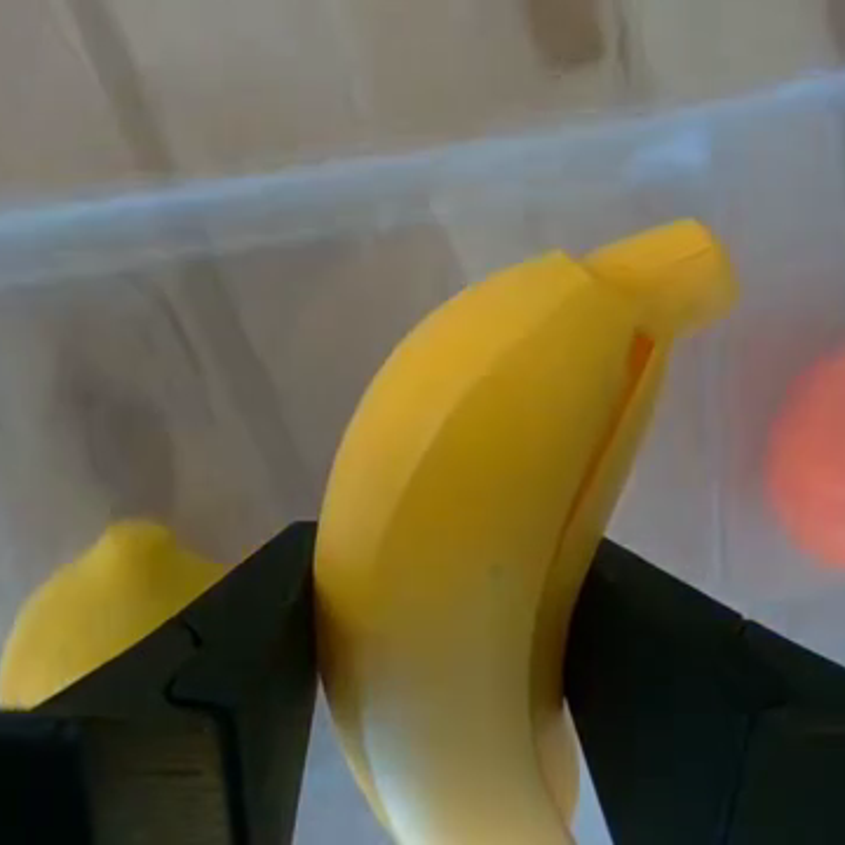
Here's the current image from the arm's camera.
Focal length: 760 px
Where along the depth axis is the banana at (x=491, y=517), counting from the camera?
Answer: 3.1 inches.
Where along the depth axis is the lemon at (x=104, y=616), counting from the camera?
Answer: 4.6 inches.
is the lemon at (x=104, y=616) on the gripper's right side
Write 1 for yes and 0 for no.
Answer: 0
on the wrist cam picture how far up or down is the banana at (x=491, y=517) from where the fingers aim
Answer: Up by 0.8 inches.
